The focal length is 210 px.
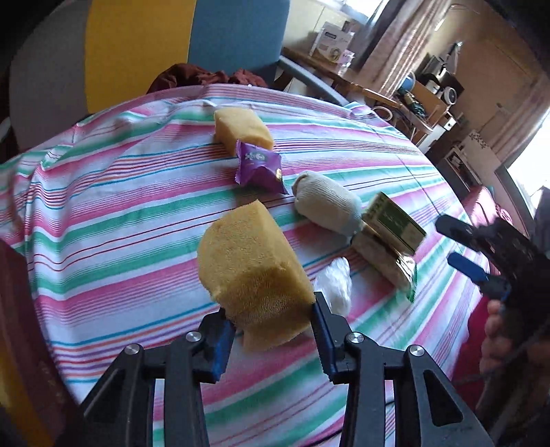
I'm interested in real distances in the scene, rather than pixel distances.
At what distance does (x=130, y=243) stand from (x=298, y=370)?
17.8 centimetres

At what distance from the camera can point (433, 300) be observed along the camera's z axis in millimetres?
231

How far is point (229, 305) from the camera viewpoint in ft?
0.282

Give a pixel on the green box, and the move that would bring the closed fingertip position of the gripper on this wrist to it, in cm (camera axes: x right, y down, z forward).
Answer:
(395, 219), offset (12.9, -5.7, 6.6)

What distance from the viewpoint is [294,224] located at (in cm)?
22.0

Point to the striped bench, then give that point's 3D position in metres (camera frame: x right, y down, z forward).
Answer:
[113,219], at (-0.150, -0.020, 0.157)

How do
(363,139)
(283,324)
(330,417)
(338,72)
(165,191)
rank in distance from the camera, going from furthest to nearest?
(338,72), (363,139), (165,191), (330,417), (283,324)

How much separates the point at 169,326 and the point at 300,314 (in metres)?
0.101

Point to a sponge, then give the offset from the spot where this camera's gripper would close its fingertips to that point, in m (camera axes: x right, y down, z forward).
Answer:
(252,271), offset (-0.008, -0.023, -0.048)

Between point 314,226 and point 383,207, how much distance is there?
0.079 metres

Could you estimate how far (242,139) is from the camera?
22.0cm

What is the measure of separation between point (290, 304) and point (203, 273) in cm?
4.2

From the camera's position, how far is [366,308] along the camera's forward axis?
19.5cm

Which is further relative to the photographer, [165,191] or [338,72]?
[338,72]

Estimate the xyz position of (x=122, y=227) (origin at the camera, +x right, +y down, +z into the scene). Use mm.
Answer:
(-138, -13, 157)

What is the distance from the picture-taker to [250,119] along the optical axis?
23.7 cm

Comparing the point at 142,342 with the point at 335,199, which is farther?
the point at 335,199

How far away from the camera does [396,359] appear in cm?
6.2

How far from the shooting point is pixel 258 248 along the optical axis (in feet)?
0.289

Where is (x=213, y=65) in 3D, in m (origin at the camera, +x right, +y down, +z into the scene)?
(-0.213, -0.631, 0.541)
